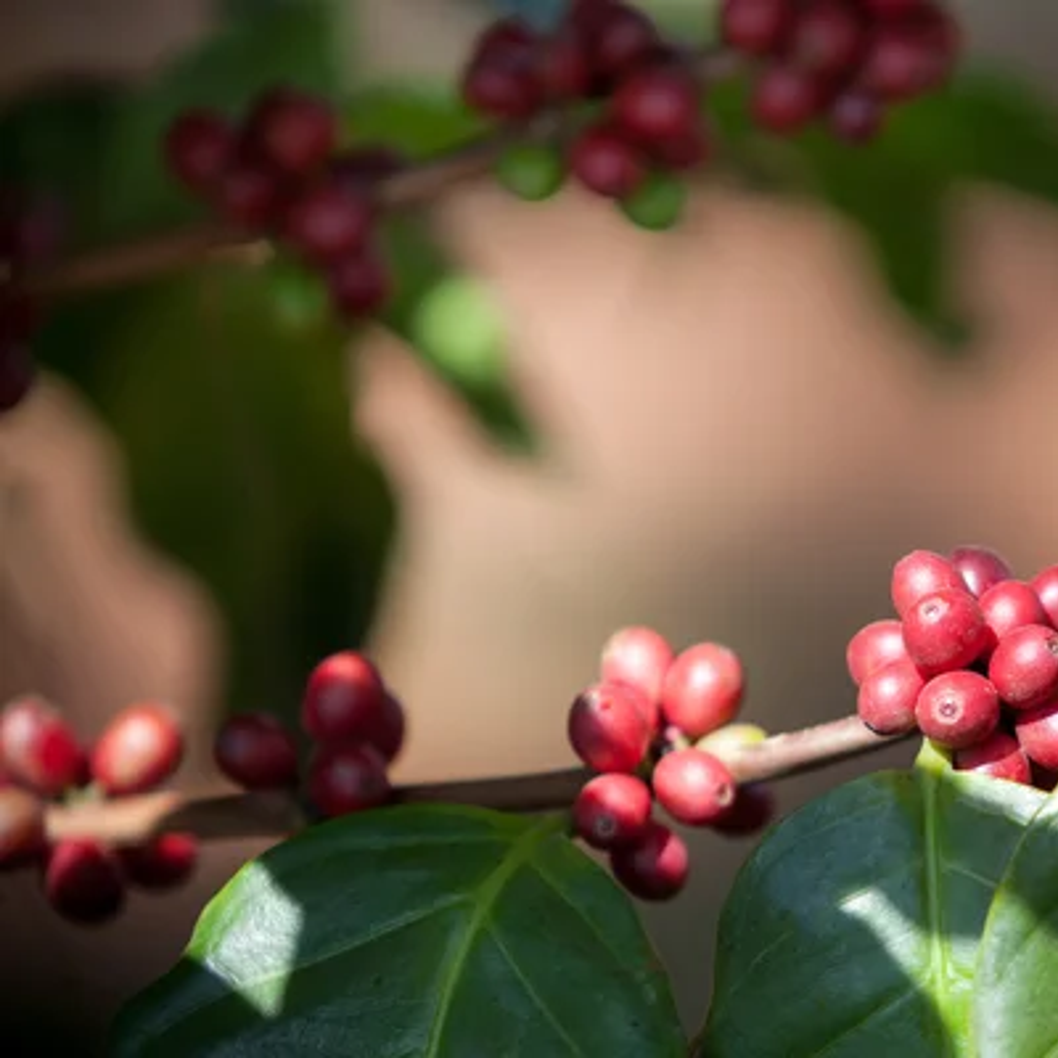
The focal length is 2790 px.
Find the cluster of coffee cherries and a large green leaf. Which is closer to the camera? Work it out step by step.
Cluster of coffee cherries: at (662, 755), depth ≈ 43.3 cm
Large green leaf: at (866, 919), depth ≈ 37.8 cm
Comparison: 37.8 < 43.3
Closer: large green leaf
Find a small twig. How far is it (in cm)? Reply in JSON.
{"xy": [572, 778], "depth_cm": 43.0}
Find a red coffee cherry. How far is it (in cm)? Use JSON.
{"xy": [702, 689], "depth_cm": 43.0}
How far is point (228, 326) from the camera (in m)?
0.635
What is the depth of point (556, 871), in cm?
39.7
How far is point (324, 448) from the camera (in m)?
0.633
